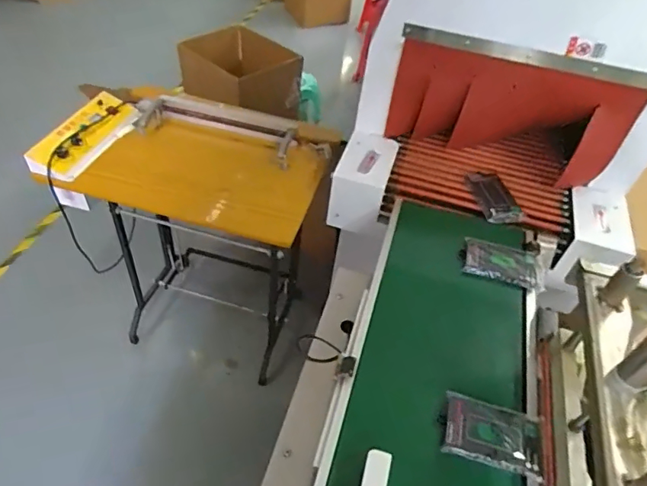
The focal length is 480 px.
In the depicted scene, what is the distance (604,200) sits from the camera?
108.5 centimetres

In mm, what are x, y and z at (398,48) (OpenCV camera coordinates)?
(157, -411, 1023)

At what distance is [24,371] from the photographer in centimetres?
154.9

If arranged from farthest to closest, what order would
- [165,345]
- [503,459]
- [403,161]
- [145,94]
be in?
[165,345] > [145,94] > [403,161] > [503,459]

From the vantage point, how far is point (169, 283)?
65.08 inches

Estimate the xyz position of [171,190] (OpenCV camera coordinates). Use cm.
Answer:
(-36.8, -12.7, 114.8)

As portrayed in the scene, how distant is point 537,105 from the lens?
1.023m

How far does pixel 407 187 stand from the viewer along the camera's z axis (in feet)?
3.593

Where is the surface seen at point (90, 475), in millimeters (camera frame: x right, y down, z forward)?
(-708, 705, 1441)

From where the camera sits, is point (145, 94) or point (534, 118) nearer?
point (534, 118)

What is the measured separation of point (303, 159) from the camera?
1213mm

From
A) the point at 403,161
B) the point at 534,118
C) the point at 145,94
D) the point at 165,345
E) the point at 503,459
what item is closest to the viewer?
the point at 503,459

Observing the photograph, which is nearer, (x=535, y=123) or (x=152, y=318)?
(x=535, y=123)

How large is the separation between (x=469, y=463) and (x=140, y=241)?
46.87 inches

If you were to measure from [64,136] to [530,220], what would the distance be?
110.3 centimetres

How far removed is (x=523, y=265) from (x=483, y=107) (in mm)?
363

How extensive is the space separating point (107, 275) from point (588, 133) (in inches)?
59.43

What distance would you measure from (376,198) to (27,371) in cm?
129.7

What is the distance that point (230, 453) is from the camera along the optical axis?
1.477 m

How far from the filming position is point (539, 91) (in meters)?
1.002

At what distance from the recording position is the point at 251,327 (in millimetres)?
1632

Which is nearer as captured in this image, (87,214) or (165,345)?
(87,214)

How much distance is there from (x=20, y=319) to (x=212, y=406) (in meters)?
0.726
